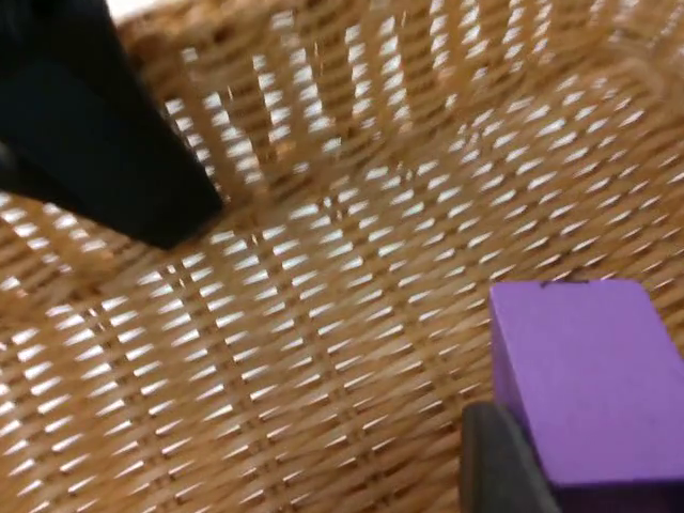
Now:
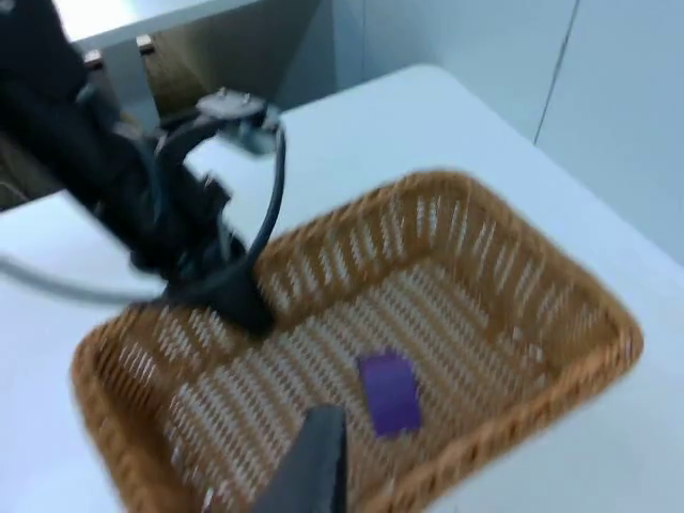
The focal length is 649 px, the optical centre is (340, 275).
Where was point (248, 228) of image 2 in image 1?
out of view
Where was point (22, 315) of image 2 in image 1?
out of view
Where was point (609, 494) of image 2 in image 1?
out of view
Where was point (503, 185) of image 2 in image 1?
out of view
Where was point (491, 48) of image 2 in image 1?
out of view
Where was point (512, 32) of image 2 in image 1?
out of view
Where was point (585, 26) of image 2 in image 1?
out of view
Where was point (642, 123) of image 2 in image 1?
out of view
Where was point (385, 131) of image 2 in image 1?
out of view
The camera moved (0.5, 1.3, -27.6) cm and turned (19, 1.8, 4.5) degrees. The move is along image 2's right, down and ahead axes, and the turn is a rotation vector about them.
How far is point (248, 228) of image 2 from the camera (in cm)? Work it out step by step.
In image 1: out of view, so can't triangulate
Depth: about 72.9 cm
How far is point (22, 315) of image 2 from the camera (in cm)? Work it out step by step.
In image 1: out of view, so can't triangulate
Depth: about 65.4 cm
